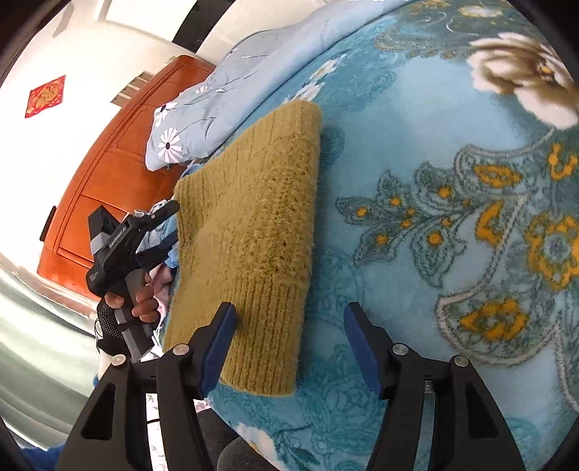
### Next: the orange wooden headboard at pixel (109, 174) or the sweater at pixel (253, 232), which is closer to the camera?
the sweater

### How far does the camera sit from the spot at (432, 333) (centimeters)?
8.3 cm

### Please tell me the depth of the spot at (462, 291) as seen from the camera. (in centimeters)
7.8 cm

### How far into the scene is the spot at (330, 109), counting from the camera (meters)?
0.235 m

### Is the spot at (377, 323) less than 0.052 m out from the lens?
no

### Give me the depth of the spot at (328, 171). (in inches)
7.4 in

